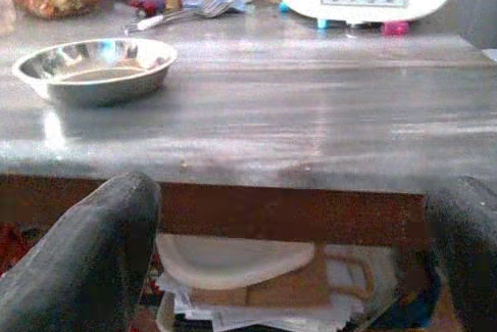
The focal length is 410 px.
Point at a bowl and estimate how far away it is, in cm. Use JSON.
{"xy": [108, 70], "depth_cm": 41.8}
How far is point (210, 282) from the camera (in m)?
0.755
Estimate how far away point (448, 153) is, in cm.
29.1
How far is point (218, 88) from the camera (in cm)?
39.9
